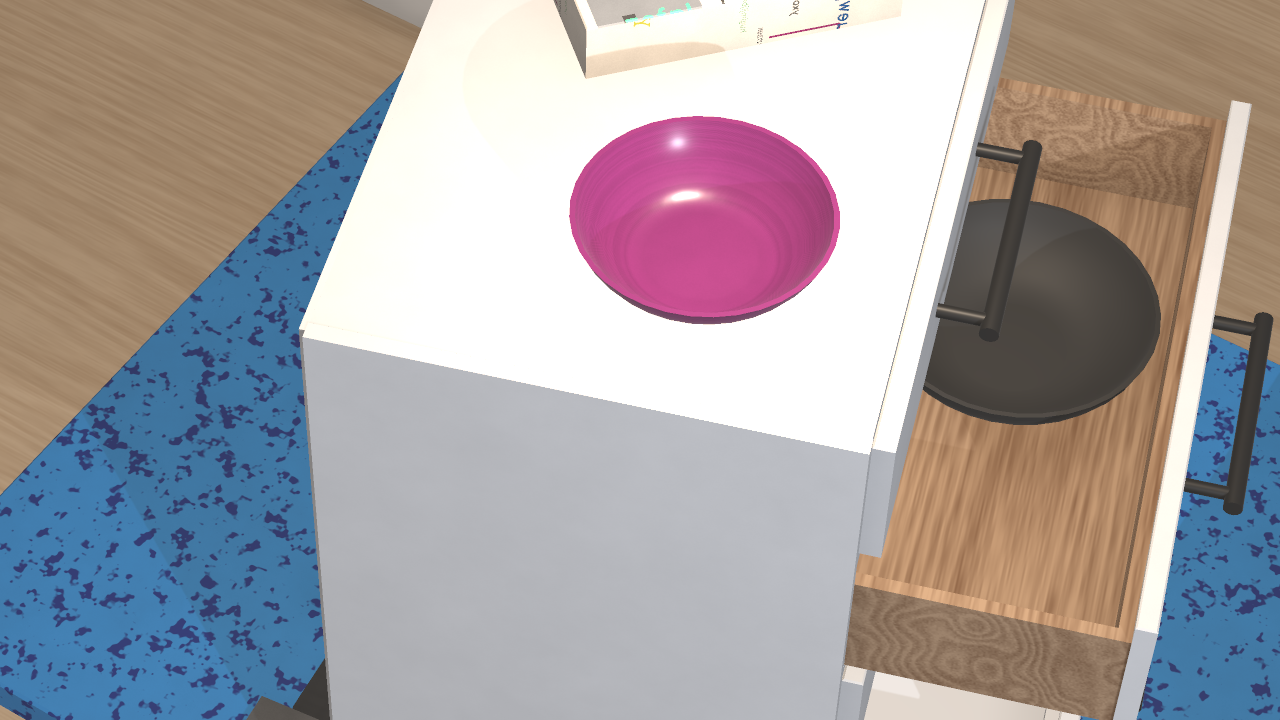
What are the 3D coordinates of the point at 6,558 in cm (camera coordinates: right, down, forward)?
(-42.6, 13.3, 223.9)

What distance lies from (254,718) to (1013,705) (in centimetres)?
49.3

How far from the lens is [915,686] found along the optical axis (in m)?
2.053

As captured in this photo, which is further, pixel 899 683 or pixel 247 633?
pixel 247 633

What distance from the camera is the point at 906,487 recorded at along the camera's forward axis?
1.892 metres

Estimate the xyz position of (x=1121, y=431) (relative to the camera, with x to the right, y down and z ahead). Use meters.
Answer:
(0.278, 0.041, 1.922)

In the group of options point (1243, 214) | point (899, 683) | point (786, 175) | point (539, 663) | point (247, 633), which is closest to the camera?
point (786, 175)

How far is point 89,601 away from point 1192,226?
0.777 metres

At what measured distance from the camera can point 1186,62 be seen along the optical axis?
3.680m

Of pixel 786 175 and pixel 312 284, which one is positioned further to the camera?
pixel 312 284

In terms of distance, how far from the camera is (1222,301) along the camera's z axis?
3457mm

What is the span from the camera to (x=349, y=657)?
6.230ft

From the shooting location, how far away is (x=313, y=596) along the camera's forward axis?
7.303 ft

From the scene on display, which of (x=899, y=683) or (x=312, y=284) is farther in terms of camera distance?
(x=312, y=284)

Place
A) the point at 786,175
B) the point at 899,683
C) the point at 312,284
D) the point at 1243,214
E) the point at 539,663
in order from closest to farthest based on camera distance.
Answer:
the point at 786,175 → the point at 539,663 → the point at 899,683 → the point at 312,284 → the point at 1243,214

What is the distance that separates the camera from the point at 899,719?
2.037m

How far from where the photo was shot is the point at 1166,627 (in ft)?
7.311

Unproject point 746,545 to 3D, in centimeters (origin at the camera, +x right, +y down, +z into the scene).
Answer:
(5.5, 9.6, 172.8)

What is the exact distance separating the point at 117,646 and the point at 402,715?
13.22 inches

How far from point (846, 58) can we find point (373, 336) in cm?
32.2

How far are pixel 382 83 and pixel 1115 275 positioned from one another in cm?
177.2

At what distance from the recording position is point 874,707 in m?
2.042

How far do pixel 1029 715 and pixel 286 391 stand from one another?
603mm
